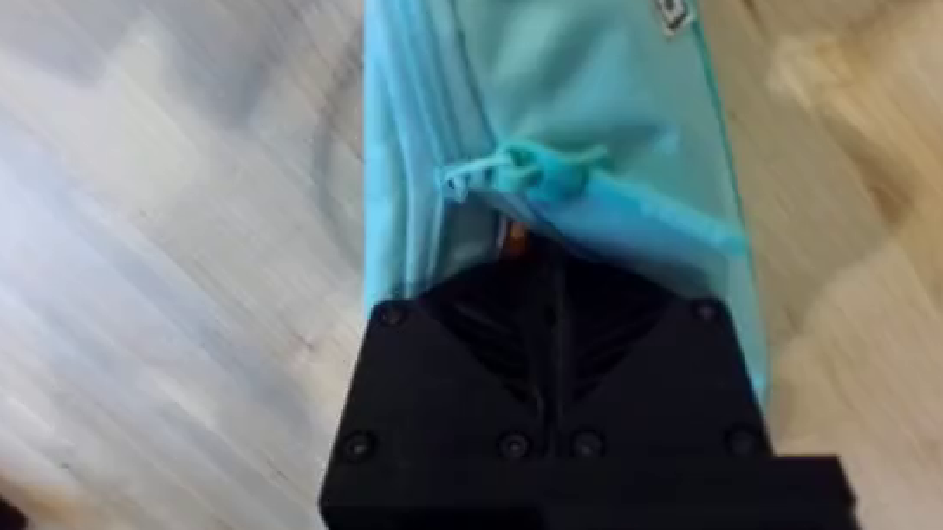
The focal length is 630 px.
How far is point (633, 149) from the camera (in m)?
0.164
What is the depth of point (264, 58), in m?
0.215
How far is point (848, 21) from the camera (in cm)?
19.8
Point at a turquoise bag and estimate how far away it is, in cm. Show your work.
Pixel: (543, 113)
Opposite edges: (366, 163), (728, 163)
Size in the image = 728 − 366 = 362 px
True size ≈ 9.7 cm
Distance = focal length × true size ÷ size in the image = 630 × 9.7 ÷ 362 = 16.9 cm
